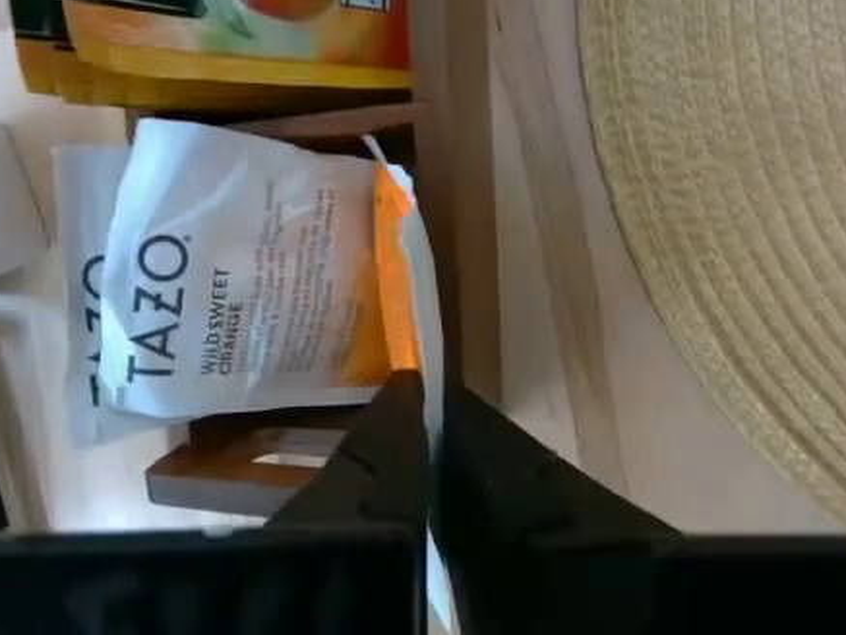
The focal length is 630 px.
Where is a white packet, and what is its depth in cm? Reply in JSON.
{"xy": [241, 299], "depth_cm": 13.8}
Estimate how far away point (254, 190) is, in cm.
13.3
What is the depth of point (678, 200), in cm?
15.5
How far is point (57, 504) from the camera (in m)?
0.247
